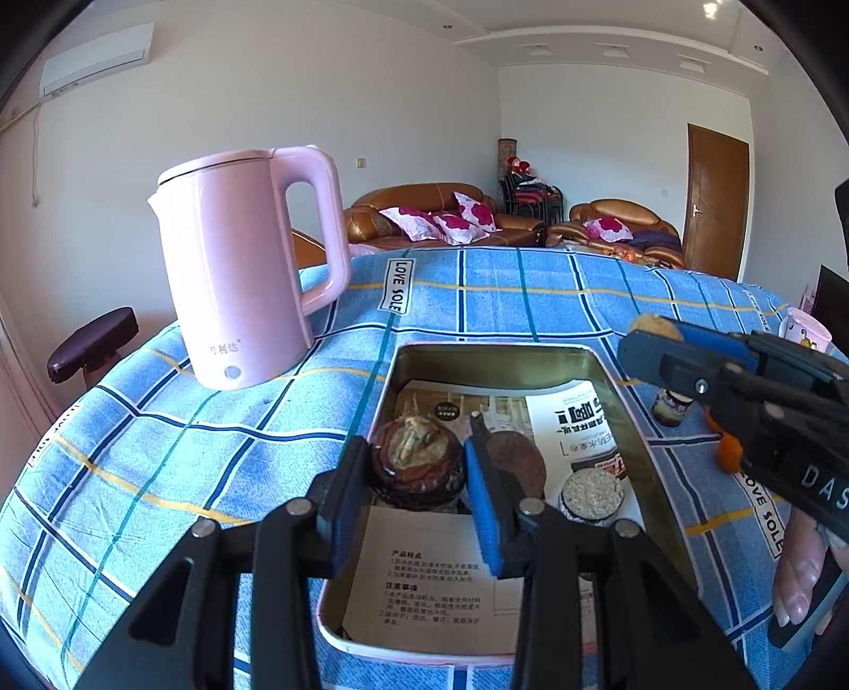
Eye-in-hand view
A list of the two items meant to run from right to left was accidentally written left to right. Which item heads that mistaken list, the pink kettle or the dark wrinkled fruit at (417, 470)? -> the pink kettle
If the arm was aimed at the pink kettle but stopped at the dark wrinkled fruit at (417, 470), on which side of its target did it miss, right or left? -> right
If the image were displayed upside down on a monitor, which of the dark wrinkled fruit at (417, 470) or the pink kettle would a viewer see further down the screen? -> the pink kettle
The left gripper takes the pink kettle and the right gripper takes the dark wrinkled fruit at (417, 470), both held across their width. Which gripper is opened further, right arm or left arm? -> left arm
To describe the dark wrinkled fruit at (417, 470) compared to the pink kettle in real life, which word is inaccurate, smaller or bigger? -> bigger
